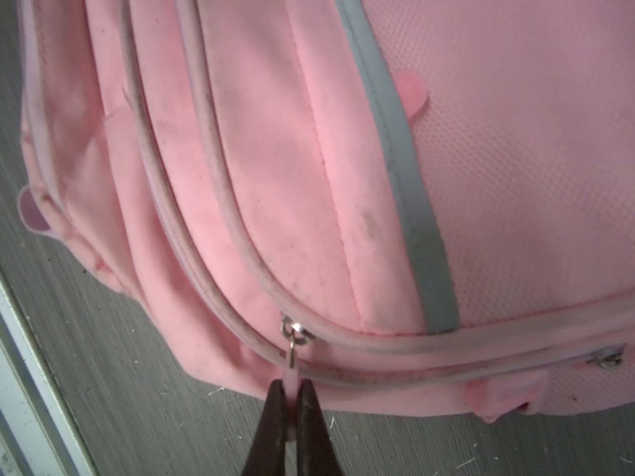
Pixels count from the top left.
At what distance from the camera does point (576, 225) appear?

approximately 9.3 centimetres

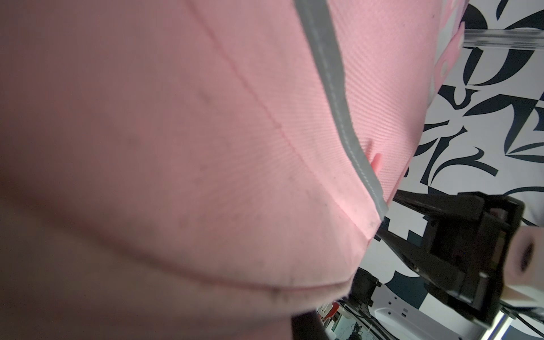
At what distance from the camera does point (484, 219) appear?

approximately 14.6 centimetres

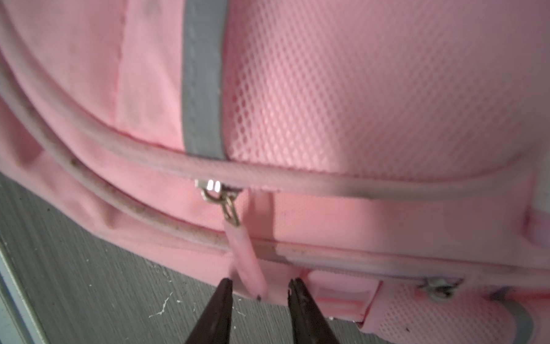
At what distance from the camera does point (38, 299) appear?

approximately 17.5 centimetres

